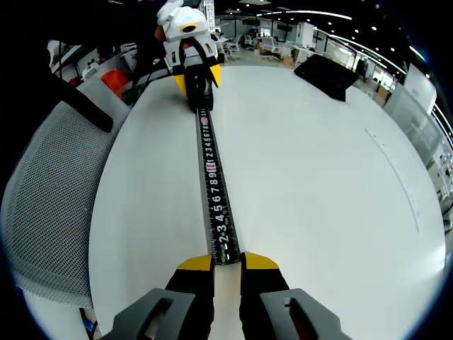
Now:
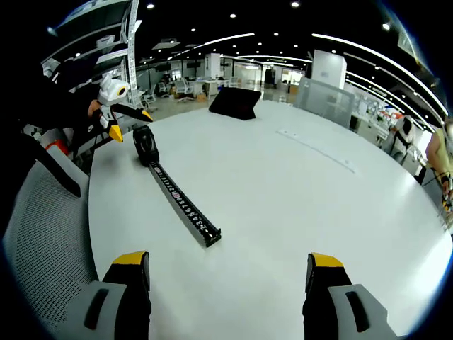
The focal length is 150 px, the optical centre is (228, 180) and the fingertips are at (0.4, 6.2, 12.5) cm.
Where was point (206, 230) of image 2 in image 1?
[224, 234]
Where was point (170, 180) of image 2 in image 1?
[213, 141]
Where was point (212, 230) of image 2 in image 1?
[231, 239]
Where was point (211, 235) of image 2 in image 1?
[227, 246]
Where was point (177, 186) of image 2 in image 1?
[218, 153]
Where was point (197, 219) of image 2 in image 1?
[219, 212]
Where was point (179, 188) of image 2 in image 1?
[219, 158]
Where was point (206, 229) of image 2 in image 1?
[224, 233]
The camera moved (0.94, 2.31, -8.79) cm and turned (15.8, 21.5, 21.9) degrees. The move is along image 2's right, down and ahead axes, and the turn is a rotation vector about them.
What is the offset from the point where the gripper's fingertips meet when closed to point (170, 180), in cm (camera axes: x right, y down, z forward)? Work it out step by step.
Match in image 1: (213, 141)
Lens distortion: too large to triangulate
Estimated depth ≈ 26.3 cm
Right of the camera ≈ -10.8 cm
Down from the camera ≈ 0.2 cm
Offset = (right, down, depth) - fingertips = (-10.8, 0.2, 26.3) - (0.4, 6.2, 12.5) = (-11.2, -6.0, 13.8) cm
Between the fingers? no
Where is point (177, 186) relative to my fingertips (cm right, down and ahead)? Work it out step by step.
Match in image 1: (218, 153)
Lens distortion: small
Without the rotation = (218, 153) rotated by (-15.8, -21.5, -21.9) degrees = (156, 211)
Shift in y = 211 - 186 = 25 px
Pixels from centre = 211 - 180 = 31 px
Depth = (focal length × move down - pixels from centre × move ahead) / shift = (150 × 2.31 - 31 × (-8.79)) / 25 = (346.5 - (-272.49)) / 25 = 618.99 / 25 = 24.8 cm
Right of the camera ≈ -8.8 cm
Down from the camera ≈ 1.1 cm
Offset = (right, down, depth) - fingertips = (-8.8, 1.1, 24.8) - (0.4, 6.2, 12.5) = (-9.2, -5.1, 12.3) cm
Between the fingers? no
